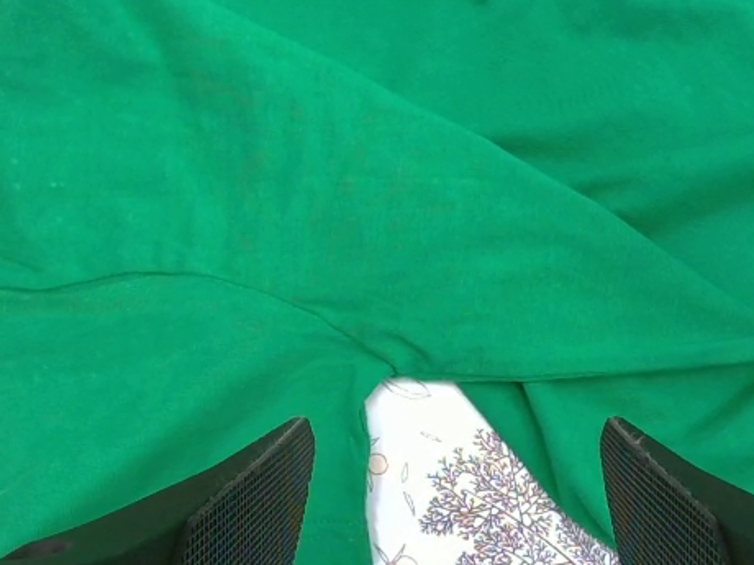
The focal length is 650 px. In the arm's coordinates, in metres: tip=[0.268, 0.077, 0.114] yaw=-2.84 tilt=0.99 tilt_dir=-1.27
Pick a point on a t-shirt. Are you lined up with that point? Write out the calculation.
T-shirt: pixel (663, 189)
Where the gripper would land, going straight down: (458, 431)
Error right in the picture ~ 0.081 m
Error up in the picture ~ 0.096 m
Picture right, in the arm's axes = (cos(yaw), sin(yaw)) = (cos(-2.84), sin(-2.84)) = (-0.955, -0.297)
Picture up, in the arm's axes = (-sin(yaw), cos(yaw)) = (0.297, -0.955)
Move = error right * picture right + error up * picture up = 0.081 * (-0.955, -0.297) + 0.096 * (0.297, -0.955) = (-0.049, -0.116) m
Goal = tip + move = (0.268, 0.077) + (-0.049, -0.116) = (0.219, -0.039) m
Distance to move = sqrt((-0.049)**2 + (-0.116)**2) = 0.126 m
Lined up (within 0.02 m)? 0.126 >= 0.02, so no
